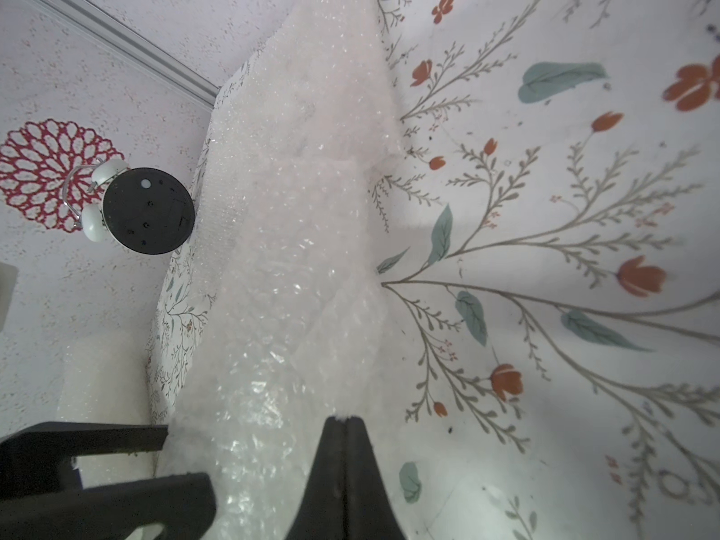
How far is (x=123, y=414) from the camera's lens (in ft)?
1.20

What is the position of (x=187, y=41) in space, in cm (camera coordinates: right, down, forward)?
(-29.8, -36.8, 49.9)

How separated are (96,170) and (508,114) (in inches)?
19.60

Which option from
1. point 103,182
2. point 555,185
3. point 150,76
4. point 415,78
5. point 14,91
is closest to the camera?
point 555,185

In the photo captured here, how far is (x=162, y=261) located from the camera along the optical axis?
585mm

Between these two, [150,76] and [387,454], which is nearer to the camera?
[387,454]

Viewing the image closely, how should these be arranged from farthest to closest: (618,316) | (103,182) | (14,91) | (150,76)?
(150,76) > (14,91) > (103,182) > (618,316)

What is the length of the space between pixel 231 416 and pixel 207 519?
1.21 inches

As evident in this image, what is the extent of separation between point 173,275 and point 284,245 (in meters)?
0.44

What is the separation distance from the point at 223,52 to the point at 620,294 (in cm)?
63.1

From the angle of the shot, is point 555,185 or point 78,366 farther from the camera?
point 78,366

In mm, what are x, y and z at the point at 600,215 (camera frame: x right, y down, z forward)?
(86, -18, 112)

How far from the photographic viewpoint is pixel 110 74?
506mm

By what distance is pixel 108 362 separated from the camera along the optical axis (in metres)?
0.41

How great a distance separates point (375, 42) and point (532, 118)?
131 millimetres

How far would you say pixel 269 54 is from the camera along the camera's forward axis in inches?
15.32

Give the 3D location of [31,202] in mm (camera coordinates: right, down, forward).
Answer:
(-527, -101, 454)

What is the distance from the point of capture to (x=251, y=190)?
1.099ft

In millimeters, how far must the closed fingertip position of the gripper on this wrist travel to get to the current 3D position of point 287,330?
51

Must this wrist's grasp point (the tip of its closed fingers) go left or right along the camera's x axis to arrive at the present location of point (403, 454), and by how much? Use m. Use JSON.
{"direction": "right", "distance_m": 0.024}

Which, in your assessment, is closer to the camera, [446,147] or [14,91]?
[446,147]

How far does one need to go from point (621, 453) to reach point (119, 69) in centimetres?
76.7

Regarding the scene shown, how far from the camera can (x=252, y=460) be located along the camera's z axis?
0.11 m

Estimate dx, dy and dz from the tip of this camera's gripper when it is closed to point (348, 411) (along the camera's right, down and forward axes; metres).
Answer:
(-0.001, 0.009, 0.038)

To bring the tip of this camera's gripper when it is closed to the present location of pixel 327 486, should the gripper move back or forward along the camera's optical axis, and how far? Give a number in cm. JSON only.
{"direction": "back", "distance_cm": 2.8}

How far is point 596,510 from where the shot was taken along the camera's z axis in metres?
0.10

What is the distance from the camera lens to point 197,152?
618mm
